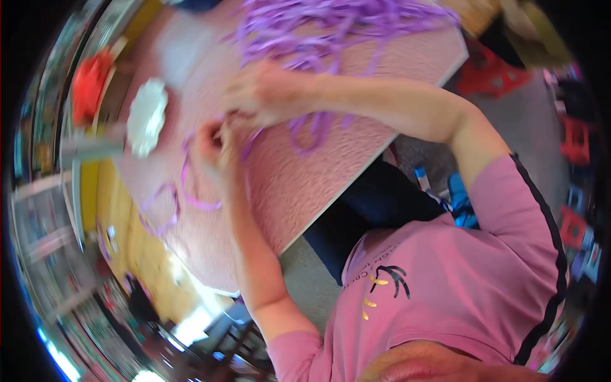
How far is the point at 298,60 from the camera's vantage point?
25.1 cm

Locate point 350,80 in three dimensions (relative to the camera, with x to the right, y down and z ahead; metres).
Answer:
(0.051, -0.144, 0.204)

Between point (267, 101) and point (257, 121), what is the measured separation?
3.8 cm

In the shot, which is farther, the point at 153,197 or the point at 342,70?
the point at 153,197

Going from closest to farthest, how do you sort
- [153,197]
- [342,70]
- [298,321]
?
[342,70], [298,321], [153,197]

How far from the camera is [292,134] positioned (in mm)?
294

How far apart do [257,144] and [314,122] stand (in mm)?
101

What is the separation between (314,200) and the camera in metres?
0.311

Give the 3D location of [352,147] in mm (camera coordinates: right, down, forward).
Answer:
(67, -78, 284)

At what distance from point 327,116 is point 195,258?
16.21 inches

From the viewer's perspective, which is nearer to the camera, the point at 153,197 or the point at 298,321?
the point at 298,321

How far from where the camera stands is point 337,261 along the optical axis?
0.502m

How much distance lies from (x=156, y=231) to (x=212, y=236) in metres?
0.217

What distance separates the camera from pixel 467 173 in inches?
7.72

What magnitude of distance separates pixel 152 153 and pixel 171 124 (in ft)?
0.318

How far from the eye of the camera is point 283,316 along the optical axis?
30.0 centimetres

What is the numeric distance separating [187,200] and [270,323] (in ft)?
0.981

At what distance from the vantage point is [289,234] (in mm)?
333

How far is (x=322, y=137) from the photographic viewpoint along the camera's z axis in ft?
0.942

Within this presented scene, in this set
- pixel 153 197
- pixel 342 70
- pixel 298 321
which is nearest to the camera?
pixel 342 70

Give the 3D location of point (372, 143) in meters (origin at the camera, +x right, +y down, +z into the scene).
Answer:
(0.098, -0.084, 0.278)

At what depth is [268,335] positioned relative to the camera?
280 mm
